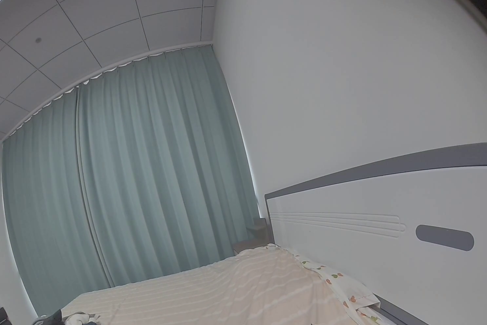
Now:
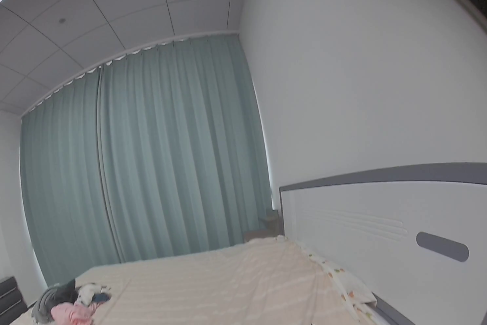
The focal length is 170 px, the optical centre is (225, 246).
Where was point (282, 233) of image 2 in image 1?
[271, 241]
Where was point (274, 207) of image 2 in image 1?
[261, 216]
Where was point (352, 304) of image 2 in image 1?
[355, 310]
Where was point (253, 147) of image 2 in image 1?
[235, 157]
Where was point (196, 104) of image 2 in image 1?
[174, 119]
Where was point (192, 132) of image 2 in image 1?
[172, 147]
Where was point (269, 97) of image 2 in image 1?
[246, 105]
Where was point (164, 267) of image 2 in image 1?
[154, 289]
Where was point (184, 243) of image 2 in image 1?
[173, 262]
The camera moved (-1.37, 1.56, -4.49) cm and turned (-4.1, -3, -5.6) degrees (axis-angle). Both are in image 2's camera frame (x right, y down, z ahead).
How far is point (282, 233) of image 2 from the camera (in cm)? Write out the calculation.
Match in image 1: (271, 241)
Lens distortion: small
Without the rotation = (271, 241) rotated by (4.1, 3, 5.6) degrees = (282, 234)
Shift in y = 234 − 233 = 1 px, too small to triangulate
Estimated depth ≈ 149.5 cm
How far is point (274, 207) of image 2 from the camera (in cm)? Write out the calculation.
Match in image 1: (261, 216)
Lens distortion: small
Without the rotation = (261, 216) rotated by (4.1, 3, 5.6) degrees = (274, 207)
Shift in x = 274 − 274 = 0 px, too small to triangulate
Estimated depth ≈ 167.6 cm
